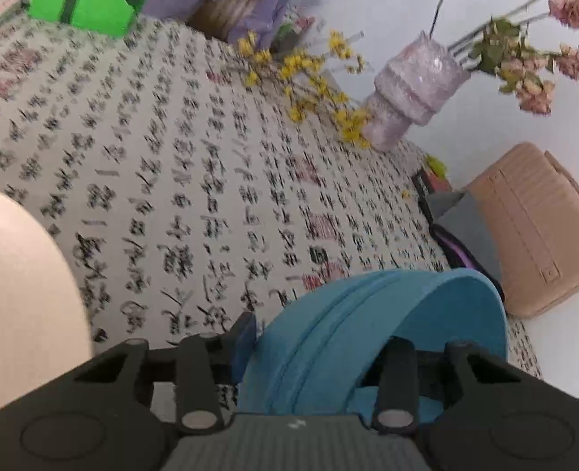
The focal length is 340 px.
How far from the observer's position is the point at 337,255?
0.35 metres

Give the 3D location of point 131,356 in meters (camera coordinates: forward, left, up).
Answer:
(0.081, 0.044, -0.033)

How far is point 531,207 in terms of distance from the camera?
1.654ft

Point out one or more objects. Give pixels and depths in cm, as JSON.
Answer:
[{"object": "calligraphy-print tablecloth", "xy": [193, 191], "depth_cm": 28.7}, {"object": "tan case", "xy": [538, 228], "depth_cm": 48.6}]

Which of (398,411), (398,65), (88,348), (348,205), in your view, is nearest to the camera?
(398,411)

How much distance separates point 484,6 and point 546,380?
1128 mm

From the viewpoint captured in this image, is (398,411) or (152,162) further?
(152,162)

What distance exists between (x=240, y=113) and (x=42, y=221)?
29.4 cm

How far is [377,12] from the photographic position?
126.9cm

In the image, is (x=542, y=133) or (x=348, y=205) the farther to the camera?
(x=542, y=133)

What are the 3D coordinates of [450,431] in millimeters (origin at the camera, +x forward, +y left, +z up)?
(50, -30, -37)

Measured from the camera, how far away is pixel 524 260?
49.9cm

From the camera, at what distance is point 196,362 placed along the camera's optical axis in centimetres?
8.3

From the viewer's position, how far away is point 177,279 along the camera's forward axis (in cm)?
22.7

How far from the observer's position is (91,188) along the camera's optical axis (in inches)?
8.91

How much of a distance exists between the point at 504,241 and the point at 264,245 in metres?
0.49

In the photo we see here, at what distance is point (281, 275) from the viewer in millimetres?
289

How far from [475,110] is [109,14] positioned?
0.91m
